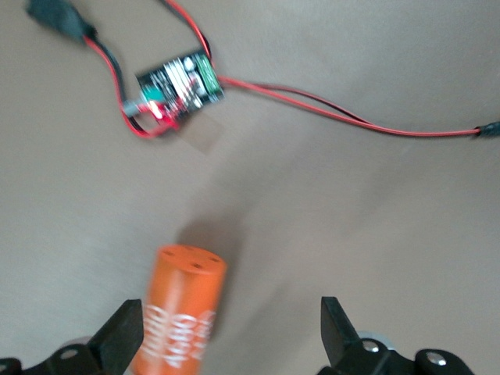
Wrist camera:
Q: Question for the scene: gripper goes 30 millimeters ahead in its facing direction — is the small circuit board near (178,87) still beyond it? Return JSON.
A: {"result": true}
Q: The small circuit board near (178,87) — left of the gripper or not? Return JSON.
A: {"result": true}
